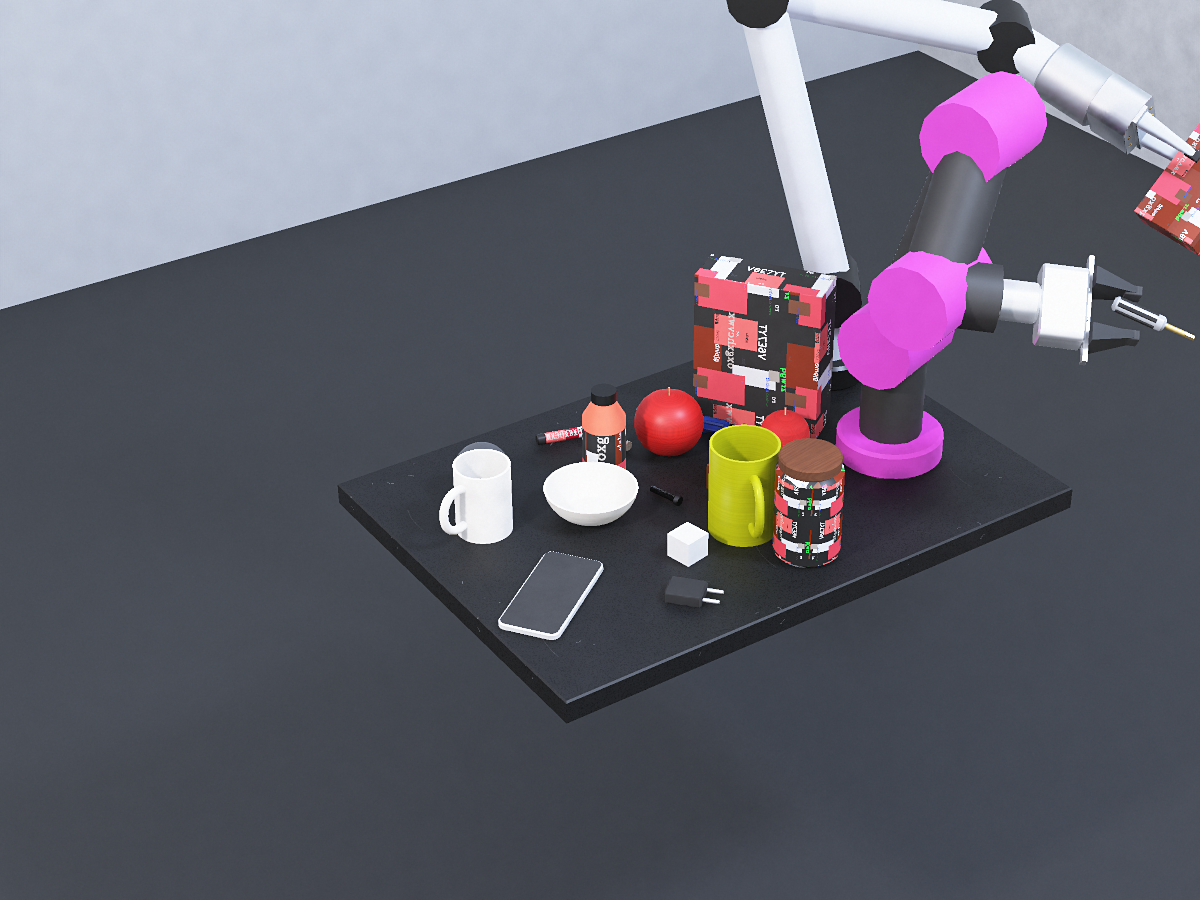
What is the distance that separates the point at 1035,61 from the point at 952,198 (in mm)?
432

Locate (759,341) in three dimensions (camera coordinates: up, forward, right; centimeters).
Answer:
(13.0, 267.3, 19.1)

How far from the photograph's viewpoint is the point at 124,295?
453.8cm

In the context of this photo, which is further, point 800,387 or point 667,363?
point 667,363

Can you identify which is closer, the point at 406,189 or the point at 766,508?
the point at 766,508

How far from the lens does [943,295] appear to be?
2330 millimetres

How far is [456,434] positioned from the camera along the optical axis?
4.071m

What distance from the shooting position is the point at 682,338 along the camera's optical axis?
4363 mm

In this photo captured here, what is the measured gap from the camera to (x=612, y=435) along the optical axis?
260.2 cm

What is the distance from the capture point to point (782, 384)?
2.691 metres

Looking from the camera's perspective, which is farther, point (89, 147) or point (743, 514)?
point (89, 147)

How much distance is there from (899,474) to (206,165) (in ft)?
7.800

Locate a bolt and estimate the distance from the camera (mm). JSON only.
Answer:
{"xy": [667, 495], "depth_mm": 2601}

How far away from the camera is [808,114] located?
2.647 metres

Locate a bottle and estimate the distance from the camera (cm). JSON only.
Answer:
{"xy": [604, 428], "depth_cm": 259.4}

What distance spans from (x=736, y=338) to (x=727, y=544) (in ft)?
0.941

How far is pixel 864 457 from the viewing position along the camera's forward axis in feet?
8.636

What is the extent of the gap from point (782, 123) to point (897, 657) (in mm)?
1141

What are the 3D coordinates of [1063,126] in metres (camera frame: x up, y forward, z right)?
(0.754, 5.193, 1.080)
